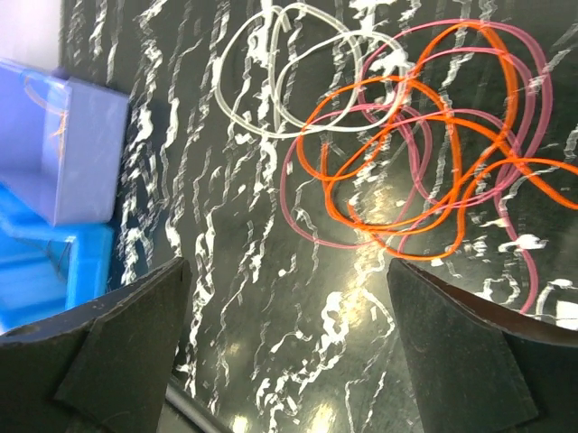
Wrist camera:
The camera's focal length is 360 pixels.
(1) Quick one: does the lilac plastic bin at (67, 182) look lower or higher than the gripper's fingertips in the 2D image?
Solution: higher
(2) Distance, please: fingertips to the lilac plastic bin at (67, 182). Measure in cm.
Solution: 37.7
